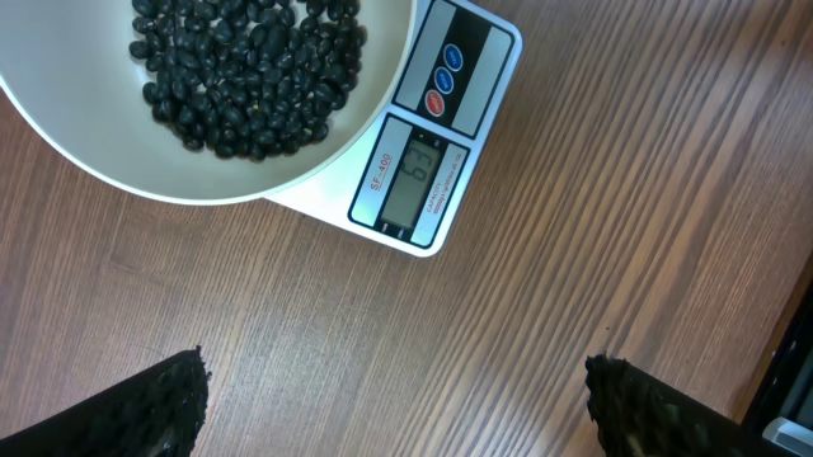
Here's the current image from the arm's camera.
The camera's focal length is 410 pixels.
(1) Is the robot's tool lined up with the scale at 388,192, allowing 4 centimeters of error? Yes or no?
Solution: Yes.
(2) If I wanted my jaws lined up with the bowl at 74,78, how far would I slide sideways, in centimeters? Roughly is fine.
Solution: Left: 15 centimeters.
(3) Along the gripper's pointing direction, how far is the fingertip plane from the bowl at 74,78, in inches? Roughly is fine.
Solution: 5 inches.
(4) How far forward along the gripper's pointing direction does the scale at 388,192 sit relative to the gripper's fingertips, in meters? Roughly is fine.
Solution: 0.16 meters.
